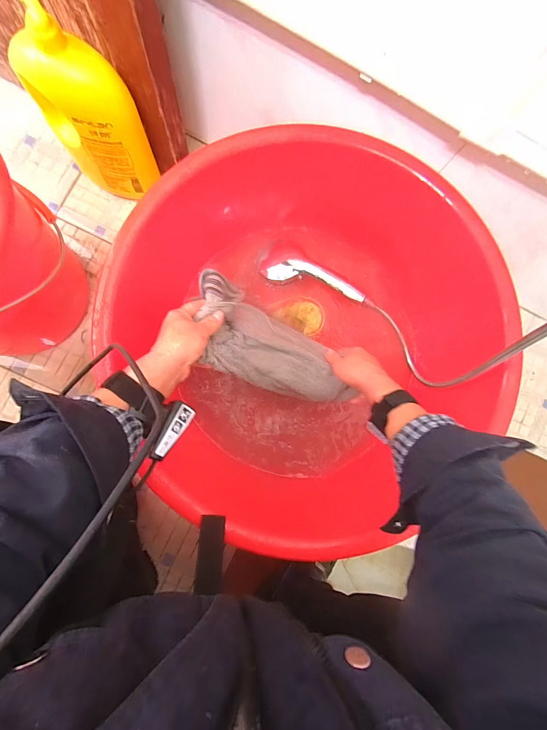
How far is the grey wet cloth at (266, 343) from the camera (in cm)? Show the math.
Opposite edges: (199, 284), (357, 395)
Real size ≈ 30.9 cm
Apparent size = √((357 - 199)² + (395 - 284)²) = 193 px
Focal length ≈ 310 px
Distance from the camera = focal length × real size / apparent size = 310 × 30.9 / 193 = 49.6 cm
